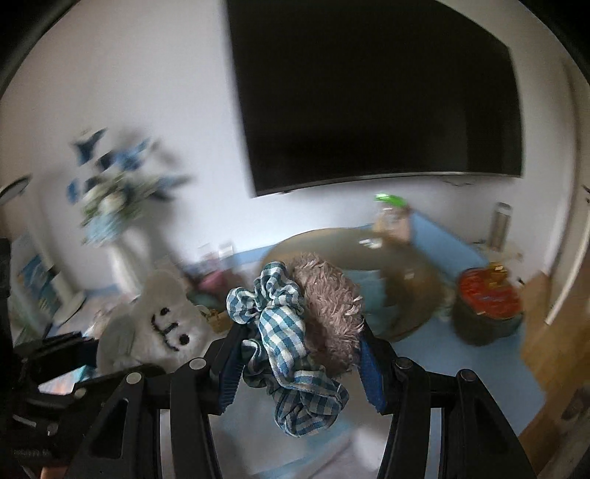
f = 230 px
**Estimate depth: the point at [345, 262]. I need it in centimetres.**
42.2

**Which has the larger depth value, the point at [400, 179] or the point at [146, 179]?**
point at [400, 179]

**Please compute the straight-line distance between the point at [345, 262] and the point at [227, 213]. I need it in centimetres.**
30.4

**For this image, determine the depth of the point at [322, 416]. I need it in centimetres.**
8.1

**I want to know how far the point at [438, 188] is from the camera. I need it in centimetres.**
60.6

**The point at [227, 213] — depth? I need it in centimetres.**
52.5

